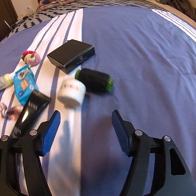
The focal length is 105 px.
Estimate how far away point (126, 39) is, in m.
0.22
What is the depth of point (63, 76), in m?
0.18
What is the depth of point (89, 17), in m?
0.37
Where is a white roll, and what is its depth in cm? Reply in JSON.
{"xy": [72, 92], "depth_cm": 12.4}
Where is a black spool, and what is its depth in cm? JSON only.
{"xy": [93, 80], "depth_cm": 13.9}
